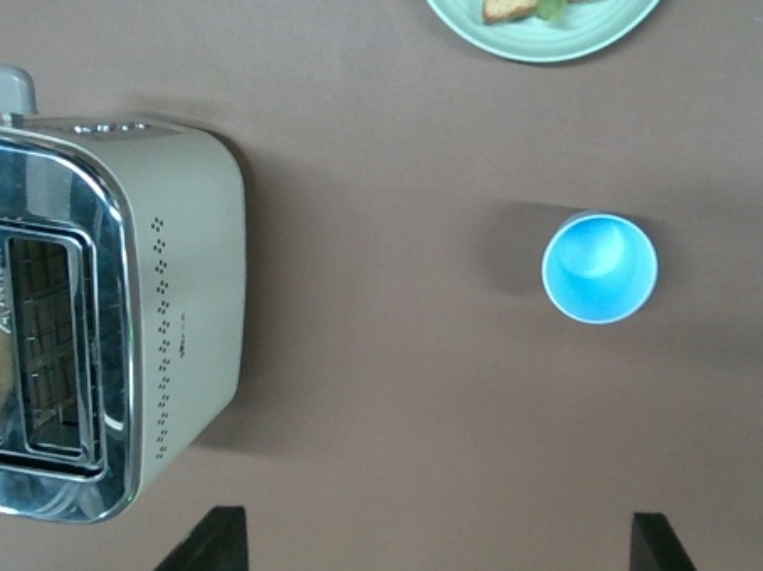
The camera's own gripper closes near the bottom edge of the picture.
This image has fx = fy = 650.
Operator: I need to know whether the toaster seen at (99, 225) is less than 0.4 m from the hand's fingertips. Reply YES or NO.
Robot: YES
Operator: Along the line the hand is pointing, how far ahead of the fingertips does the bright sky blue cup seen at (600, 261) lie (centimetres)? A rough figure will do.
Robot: 37 cm
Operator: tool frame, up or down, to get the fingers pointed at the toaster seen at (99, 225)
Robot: Up
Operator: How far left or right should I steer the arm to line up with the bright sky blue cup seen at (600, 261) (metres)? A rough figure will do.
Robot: Right by 0.11 m
